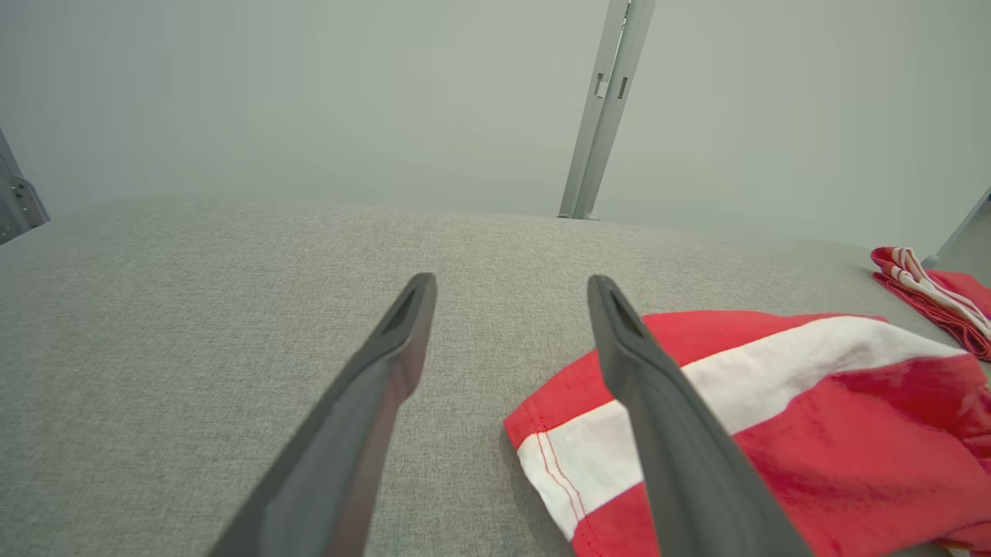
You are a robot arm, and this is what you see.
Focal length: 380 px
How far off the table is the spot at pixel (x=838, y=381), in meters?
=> about 0.051 m
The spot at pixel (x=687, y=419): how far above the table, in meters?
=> about 0.130 m
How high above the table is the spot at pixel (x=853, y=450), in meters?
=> about 0.036 m
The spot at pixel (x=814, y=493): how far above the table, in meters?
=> about 0.023 m
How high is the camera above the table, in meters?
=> about 0.183 m
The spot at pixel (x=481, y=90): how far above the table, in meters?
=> about 0.070 m
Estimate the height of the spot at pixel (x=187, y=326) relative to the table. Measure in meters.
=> about 0.000 m
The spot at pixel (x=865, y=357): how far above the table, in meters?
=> about 0.065 m
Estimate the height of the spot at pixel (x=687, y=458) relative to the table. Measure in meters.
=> about 0.129 m
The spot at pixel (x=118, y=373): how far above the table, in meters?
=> about 0.000 m
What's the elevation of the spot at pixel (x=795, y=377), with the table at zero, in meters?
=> about 0.057 m
